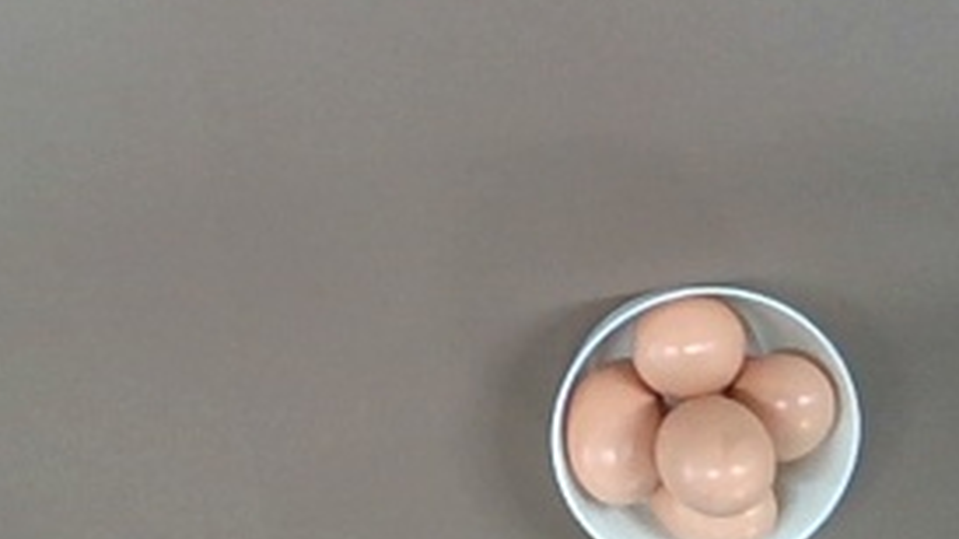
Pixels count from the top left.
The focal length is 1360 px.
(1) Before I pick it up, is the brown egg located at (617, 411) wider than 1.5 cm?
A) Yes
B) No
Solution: A)
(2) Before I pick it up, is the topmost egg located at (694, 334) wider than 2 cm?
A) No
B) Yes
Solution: B)
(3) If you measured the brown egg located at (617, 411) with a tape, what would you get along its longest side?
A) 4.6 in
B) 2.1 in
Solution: B)
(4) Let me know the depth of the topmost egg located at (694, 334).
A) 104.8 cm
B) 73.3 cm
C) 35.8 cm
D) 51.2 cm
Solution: D)
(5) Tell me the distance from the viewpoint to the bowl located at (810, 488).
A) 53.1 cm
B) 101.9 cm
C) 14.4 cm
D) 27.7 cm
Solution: A)
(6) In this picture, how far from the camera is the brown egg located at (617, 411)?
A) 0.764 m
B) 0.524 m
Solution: B)
